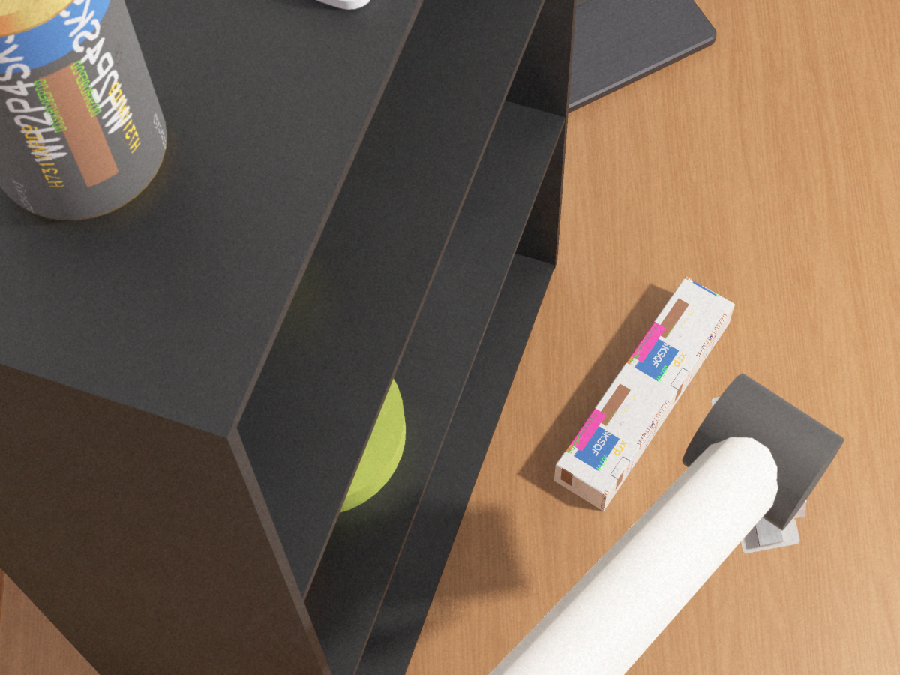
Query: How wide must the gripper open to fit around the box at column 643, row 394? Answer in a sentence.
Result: The estimated width of the box at column 643, row 394 is 0.05 m.
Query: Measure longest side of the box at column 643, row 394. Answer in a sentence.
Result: Taking its longest dimension, the box at column 643, row 394 measures about 0.20 m.
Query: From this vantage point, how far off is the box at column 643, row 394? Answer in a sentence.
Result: The z-distance from the camera to the box at column 643, row 394 is 1.26 m.
